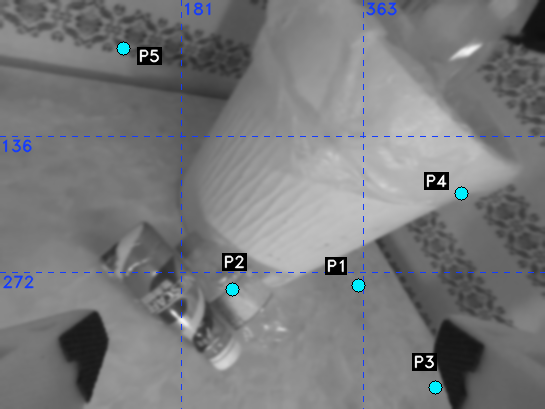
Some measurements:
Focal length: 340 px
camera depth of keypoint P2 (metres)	0.351
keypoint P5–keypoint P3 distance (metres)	0.702
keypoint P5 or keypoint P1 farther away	keypoint P1
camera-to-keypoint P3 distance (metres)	0.537
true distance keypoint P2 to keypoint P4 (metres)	0.233
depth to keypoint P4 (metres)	0.273
